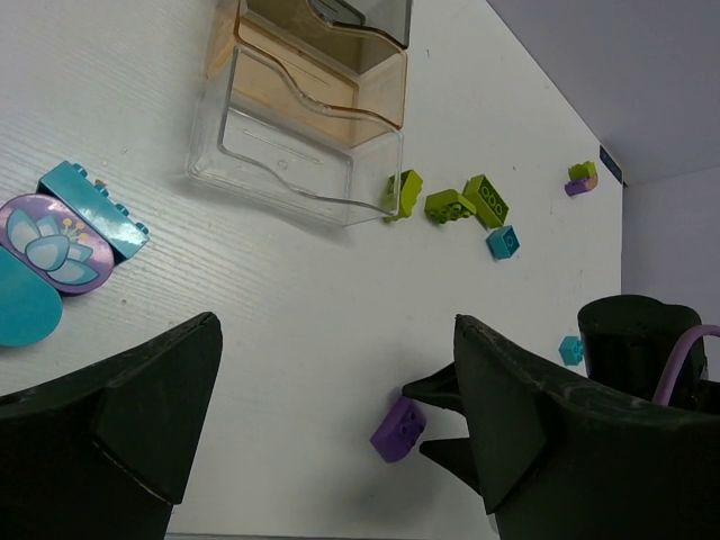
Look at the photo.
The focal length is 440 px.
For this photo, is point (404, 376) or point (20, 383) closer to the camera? point (20, 383)
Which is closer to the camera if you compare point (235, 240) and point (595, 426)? point (595, 426)
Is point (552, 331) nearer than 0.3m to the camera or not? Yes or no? no
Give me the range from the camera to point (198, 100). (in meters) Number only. 0.342
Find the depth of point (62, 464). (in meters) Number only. 0.069
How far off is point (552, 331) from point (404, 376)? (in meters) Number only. 0.314
